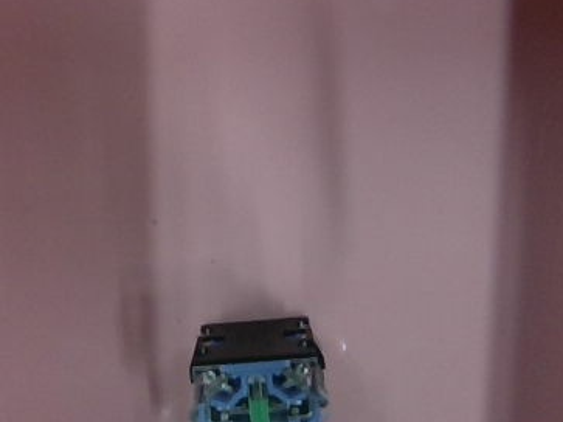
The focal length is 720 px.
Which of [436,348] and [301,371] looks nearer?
[301,371]

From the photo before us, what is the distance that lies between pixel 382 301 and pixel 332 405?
0.036 meters

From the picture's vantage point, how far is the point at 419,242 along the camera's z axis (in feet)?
0.682

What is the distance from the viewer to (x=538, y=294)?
0.698 ft

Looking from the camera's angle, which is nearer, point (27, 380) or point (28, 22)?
point (28, 22)

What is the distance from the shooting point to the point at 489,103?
0.200 meters

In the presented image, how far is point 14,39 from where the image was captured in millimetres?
189

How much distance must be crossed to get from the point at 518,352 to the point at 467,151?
0.063 m

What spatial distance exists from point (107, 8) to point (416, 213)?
0.334 feet

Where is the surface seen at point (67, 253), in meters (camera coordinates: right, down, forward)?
(-0.061, 0.012, 0.204)

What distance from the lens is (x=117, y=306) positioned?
208 mm

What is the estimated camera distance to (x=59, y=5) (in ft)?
0.618

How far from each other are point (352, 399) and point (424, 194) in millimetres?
65

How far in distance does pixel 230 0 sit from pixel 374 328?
0.102 metres

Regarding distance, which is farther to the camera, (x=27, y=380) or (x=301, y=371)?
(x=27, y=380)

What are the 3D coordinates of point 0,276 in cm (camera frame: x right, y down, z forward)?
(-8.0, 1.9, 20.4)

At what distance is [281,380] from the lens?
186mm

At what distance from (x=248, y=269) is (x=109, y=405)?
0.060 m

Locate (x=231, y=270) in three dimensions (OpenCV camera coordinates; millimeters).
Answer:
(-14, 17, 207)

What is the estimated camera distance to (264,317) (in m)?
0.211

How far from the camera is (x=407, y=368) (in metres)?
0.216
